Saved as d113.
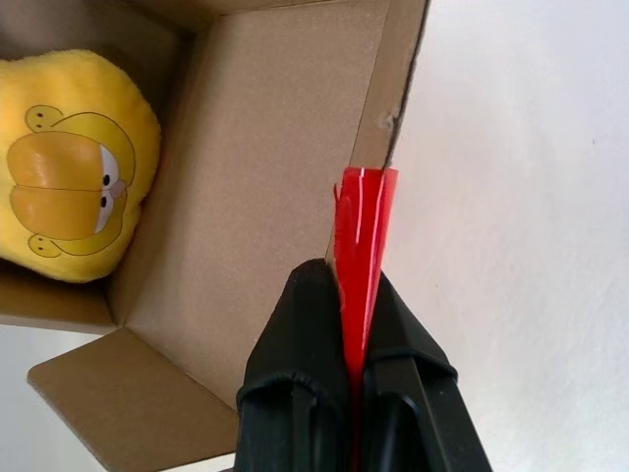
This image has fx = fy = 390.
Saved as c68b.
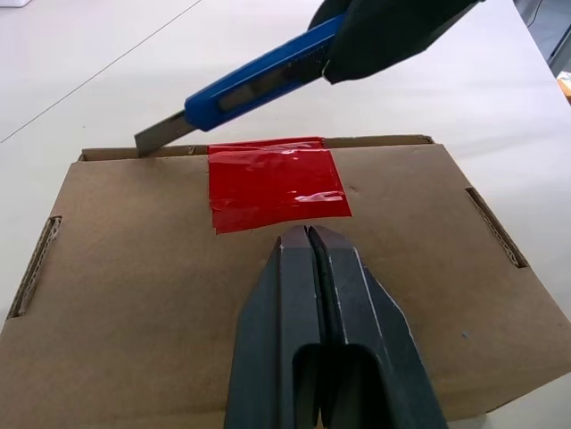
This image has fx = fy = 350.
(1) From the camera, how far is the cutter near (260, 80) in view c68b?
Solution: The depth of the cutter near (260, 80) in view c68b is 0.120 meters.
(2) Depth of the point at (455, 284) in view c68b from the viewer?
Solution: The point at (455, 284) in view c68b has a depth from the camera of 0.106 meters.
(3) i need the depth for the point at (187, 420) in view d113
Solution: The distance from the camera to the point at (187, 420) in view d113 is 0.131 meters.
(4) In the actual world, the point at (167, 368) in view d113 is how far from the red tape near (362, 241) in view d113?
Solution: Measured point to point, the point at (167, 368) in view d113 and the red tape near (362, 241) in view d113 are 0.128 meters apart.
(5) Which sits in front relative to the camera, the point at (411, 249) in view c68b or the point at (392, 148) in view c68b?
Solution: For the point at (411, 249) in view c68b versus the point at (392, 148) in view c68b, closer to the camera is the point at (411, 249) in view c68b.
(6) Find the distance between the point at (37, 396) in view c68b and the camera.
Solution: The image puts the point at (37, 396) in view c68b at a depth of 0.077 meters.
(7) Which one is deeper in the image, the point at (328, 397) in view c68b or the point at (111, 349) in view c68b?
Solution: Between the point at (111, 349) in view c68b and the point at (328, 397) in view c68b, the one lying at greater depth is the point at (111, 349) in view c68b.
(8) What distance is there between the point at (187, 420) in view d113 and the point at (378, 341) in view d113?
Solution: From the point at (187, 420) in view d113 to the point at (378, 341) in view d113 it is 0.099 meters.
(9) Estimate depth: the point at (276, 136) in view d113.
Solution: The point at (276, 136) in view d113 sits 0.153 meters from the camera.
